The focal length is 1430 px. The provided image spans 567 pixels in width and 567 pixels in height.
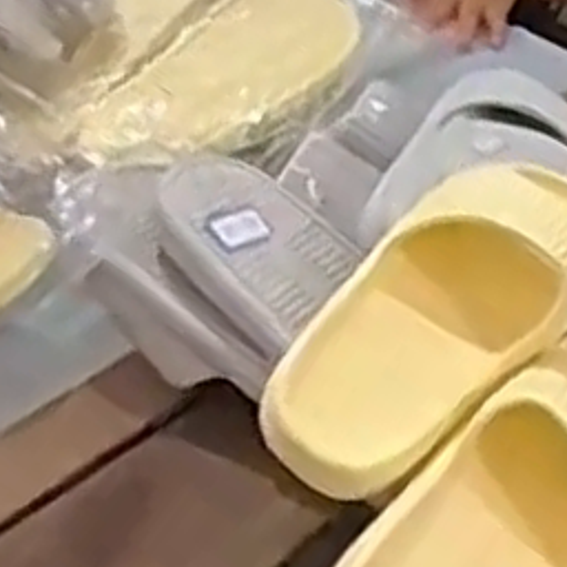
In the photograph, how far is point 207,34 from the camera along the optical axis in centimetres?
98.4

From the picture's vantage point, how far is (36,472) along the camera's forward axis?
2.404ft

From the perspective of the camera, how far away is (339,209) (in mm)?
896

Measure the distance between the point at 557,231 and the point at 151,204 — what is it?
0.22 m

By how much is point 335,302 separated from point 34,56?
0.31 meters

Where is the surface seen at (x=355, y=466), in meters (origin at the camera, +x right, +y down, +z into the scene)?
(0.034, 0.085, 0.677)

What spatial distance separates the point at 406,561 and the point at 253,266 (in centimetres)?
20.0

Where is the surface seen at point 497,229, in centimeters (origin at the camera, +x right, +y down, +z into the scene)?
(10.7, -2.7, 71.2)

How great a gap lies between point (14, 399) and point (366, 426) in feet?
0.78

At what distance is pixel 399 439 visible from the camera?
2.252ft

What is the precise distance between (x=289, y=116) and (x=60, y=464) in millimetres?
310

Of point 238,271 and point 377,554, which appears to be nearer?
point 377,554

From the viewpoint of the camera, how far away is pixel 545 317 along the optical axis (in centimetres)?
71.5

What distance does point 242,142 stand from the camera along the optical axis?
93.9 centimetres

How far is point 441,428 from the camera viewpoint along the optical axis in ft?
2.27

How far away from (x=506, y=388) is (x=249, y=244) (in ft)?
0.52

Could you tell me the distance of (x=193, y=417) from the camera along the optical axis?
76.7cm

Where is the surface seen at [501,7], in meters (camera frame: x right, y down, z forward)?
(0.199, -0.251, 1.281)

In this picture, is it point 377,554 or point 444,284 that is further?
point 444,284

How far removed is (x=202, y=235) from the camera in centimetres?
76.2
